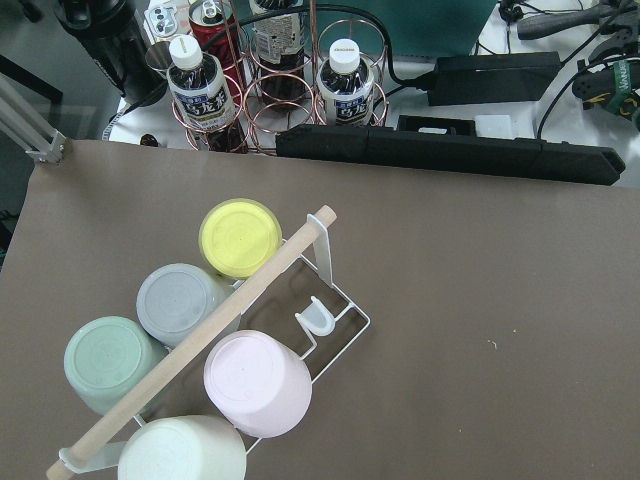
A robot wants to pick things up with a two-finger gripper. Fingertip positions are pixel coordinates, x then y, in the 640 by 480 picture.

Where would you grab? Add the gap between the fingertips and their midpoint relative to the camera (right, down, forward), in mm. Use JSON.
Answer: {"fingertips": [[298, 344], [337, 306]], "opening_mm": 42, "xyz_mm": [-2, 63, 356]}

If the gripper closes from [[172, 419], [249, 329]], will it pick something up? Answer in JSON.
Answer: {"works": false, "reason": "blocked"}

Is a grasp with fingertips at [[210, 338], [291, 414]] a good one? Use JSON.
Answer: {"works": false, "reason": "blocked"}

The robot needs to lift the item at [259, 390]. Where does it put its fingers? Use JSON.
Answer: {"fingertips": [[218, 426], [298, 344]]}

